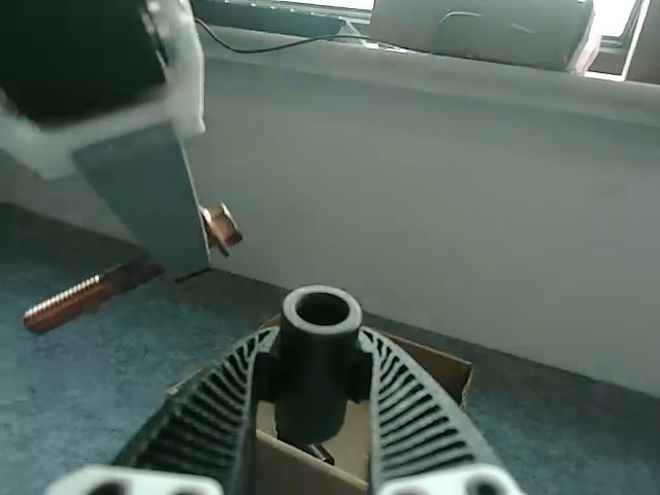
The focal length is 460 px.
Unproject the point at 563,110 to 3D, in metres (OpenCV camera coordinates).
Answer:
(0.182, -0.113, 0.383)

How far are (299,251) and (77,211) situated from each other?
0.313 metres

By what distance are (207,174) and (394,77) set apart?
238 millimetres

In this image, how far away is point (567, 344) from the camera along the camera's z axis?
447mm

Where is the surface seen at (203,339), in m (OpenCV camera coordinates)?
(-0.120, 0.080, 0.406)

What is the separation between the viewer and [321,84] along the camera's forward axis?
1.504 feet

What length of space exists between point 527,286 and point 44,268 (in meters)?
0.489

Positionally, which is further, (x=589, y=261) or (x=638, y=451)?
(x=589, y=261)

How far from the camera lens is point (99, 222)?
0.597 meters

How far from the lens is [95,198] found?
0.589 m

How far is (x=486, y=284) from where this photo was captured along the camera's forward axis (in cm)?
45.7

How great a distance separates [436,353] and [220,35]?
35.8cm

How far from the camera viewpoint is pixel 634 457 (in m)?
0.346

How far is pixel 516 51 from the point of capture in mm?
374

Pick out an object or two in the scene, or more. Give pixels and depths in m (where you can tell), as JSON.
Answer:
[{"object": "pale wall", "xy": [464, 206], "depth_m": 0.445}, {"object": "black sleeve", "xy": [320, 325]}, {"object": "bolt", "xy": [88, 294], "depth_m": 0.148}]

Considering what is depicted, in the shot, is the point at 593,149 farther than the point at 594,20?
Yes

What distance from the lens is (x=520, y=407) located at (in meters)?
0.383

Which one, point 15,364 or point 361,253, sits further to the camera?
point 361,253
